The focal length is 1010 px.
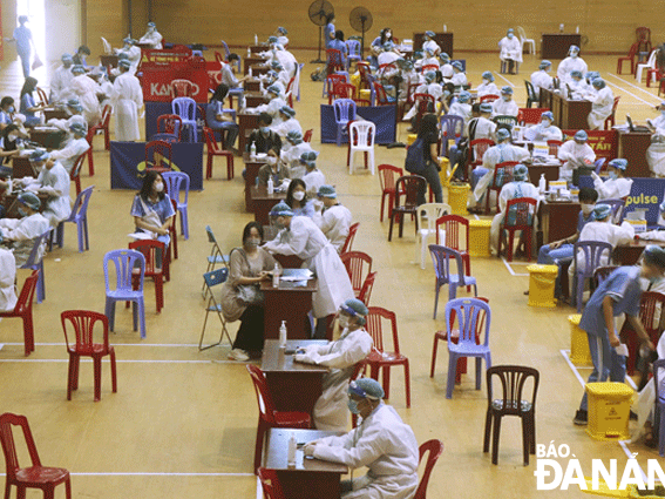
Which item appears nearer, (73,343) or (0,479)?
(0,479)

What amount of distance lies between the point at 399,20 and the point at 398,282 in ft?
82.8

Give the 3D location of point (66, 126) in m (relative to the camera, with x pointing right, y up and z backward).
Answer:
(-4.69, 2.17, -17.81)

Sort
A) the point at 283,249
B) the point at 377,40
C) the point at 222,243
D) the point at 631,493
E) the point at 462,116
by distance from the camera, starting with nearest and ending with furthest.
1. the point at 631,493
2. the point at 283,249
3. the point at 222,243
4. the point at 462,116
5. the point at 377,40

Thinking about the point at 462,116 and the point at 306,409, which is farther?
the point at 462,116

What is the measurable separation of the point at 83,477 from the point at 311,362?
217 centimetres

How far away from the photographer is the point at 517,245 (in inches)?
618

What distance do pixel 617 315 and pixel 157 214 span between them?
6.51m

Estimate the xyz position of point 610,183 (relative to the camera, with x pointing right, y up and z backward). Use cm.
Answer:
(419, 99, -1533)

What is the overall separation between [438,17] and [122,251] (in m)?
28.0

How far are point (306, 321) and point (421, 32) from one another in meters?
28.4

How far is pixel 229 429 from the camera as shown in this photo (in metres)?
9.63

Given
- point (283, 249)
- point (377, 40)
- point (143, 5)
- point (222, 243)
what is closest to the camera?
point (283, 249)

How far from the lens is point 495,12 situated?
1479 inches

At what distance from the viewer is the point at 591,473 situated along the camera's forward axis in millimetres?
8921

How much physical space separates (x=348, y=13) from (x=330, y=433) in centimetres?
3178

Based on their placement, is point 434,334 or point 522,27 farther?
point 522,27

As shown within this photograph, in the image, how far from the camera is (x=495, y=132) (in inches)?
707

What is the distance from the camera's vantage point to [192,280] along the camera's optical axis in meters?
14.0

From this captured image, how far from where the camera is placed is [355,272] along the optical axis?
41.5ft

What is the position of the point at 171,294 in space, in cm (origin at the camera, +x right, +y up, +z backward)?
(-213, -59, -1341)

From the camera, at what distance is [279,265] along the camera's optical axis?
1167cm

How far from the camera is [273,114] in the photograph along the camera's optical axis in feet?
64.6
